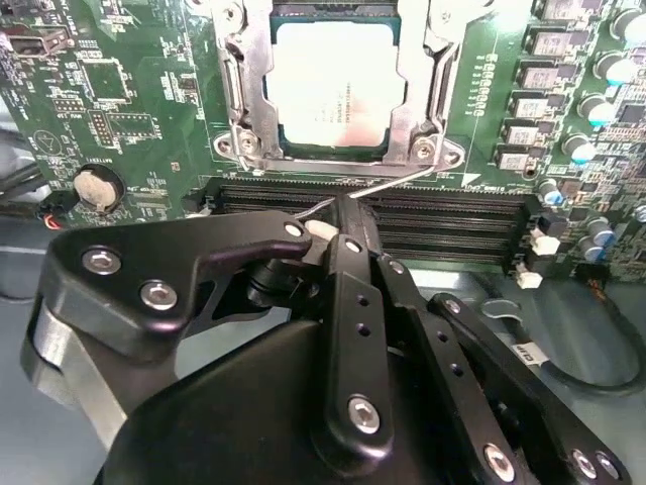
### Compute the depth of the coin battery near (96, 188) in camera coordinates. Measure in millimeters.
Looks like 188 millimeters.

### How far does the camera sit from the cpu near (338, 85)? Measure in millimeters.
Maybe 141 millimeters.

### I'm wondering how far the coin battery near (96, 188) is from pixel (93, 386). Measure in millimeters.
About 150 millimeters.

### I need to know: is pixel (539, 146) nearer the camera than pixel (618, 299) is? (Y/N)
Y

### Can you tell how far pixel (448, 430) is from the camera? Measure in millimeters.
Estimated at 71 millimeters.

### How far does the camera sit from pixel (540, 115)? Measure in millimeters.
Roughly 140 millimeters.

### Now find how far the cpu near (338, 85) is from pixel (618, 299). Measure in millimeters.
approx 163 millimeters

